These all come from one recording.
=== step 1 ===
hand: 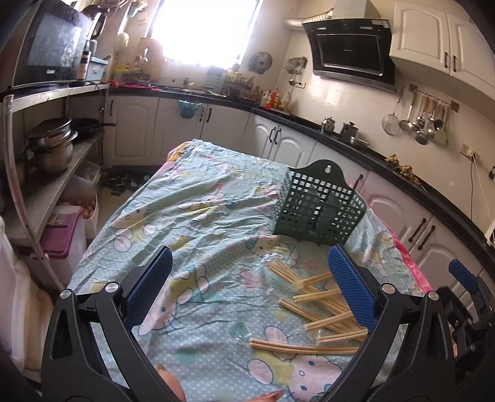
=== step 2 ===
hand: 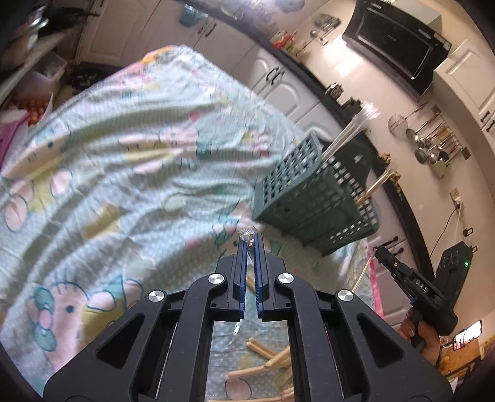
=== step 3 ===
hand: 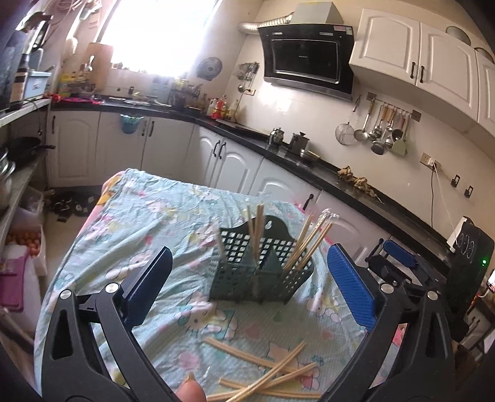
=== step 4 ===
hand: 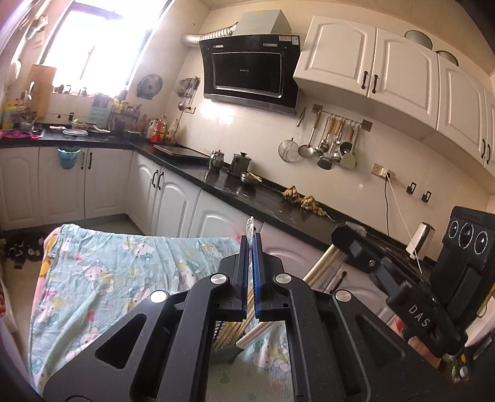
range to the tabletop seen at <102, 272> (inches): 15.0
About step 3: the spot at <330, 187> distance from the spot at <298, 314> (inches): 23.8
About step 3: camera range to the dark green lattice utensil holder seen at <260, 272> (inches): 11.6
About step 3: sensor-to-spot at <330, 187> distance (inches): 31.3
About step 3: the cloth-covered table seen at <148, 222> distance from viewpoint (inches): 16.8
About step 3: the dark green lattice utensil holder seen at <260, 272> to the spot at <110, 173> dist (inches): 57.7
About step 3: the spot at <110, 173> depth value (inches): 47.9
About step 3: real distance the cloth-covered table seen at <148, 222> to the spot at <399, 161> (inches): 55.3
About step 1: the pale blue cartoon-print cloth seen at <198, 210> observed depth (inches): 14.7
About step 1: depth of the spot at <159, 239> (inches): 10.9
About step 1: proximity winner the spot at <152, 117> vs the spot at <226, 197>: spot at <226, 197>
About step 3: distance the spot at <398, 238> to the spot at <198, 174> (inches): 56.3
